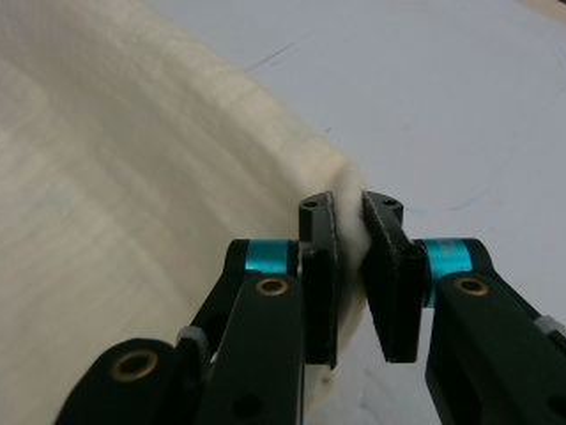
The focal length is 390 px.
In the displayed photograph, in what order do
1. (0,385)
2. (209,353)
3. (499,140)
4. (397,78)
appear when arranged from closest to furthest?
(209,353) → (0,385) → (499,140) → (397,78)

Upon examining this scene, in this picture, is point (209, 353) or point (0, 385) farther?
point (0, 385)

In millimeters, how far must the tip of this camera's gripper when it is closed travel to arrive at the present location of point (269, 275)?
43

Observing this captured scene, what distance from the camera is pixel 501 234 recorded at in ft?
0.52

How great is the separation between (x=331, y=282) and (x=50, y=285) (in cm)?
11.7

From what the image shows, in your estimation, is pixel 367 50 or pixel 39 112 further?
pixel 367 50

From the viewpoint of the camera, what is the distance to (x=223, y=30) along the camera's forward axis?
228mm

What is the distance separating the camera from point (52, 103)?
175 millimetres

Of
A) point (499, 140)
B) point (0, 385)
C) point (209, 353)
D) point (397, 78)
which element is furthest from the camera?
point (397, 78)

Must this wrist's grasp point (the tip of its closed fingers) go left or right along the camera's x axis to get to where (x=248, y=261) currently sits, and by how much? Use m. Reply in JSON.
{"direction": "left", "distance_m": 0.023}

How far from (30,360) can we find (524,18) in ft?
1.06

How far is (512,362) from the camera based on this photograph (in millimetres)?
50

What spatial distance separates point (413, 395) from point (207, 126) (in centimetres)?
11.2

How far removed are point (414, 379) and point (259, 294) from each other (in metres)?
0.09

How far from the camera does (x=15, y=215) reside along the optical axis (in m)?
0.16

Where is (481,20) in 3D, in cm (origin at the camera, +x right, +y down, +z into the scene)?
(13.1, -12.7, 24.4)

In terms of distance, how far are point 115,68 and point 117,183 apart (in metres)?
0.05

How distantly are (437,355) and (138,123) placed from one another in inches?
5.10

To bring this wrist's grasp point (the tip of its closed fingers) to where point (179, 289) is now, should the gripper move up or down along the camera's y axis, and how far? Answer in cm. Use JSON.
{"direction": "down", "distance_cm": 1.9}

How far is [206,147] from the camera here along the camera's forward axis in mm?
127

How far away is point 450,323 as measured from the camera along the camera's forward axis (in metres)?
0.06

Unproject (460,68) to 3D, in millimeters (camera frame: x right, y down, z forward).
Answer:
(104, -84, 217)

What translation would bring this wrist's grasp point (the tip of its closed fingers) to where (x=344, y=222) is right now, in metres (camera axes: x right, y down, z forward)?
(-0.001, -0.004, -0.015)

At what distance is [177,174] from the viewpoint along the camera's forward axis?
0.446 ft

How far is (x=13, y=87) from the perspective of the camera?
18.2cm

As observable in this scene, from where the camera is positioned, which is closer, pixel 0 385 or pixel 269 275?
pixel 269 275

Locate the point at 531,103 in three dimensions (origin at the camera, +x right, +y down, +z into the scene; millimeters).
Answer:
(137, -60, 203)
